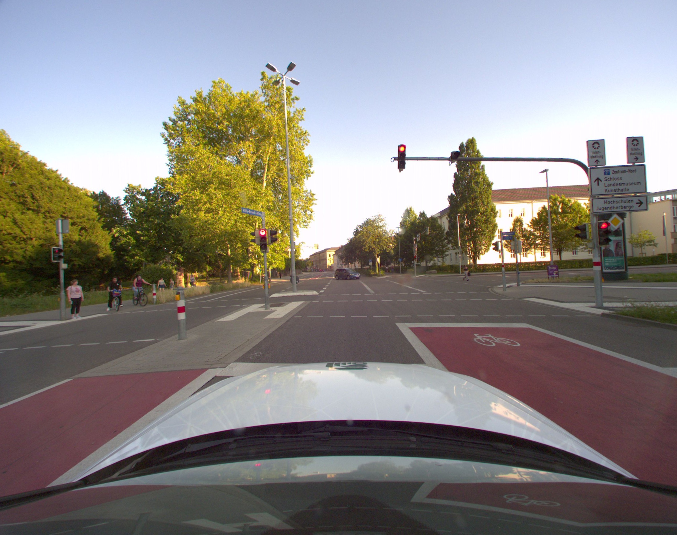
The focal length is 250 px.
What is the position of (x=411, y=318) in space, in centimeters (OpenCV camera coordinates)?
(202, 154, 751)

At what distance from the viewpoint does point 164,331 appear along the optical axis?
23.6 feet

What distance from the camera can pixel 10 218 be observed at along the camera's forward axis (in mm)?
23818

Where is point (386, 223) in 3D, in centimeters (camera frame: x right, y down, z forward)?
(744, -729, 4398)

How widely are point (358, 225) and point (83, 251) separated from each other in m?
39.0

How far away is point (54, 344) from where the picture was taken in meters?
6.53

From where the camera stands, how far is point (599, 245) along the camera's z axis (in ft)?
56.9

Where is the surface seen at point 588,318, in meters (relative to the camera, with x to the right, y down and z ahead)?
(7.22, 1.51, 7.44)

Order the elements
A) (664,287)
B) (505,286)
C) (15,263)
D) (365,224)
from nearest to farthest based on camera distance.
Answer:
(664,287) → (505,286) → (15,263) → (365,224)

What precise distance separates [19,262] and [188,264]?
1066 inches

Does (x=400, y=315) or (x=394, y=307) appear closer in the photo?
(x=400, y=315)

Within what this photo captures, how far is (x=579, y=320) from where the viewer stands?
7135 millimetres

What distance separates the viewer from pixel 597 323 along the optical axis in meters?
6.63

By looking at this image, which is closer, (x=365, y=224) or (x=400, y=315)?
(x=400, y=315)

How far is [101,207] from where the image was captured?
44.7 meters

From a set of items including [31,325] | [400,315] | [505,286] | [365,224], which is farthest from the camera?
[365,224]

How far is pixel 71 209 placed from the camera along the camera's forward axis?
27.2m

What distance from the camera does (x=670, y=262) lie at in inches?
1399

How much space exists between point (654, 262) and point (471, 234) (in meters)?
23.8

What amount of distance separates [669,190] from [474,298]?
67784mm

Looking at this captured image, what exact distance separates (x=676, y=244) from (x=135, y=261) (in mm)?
85807

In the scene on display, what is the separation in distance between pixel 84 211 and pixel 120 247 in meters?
20.0

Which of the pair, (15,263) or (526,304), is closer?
(526,304)
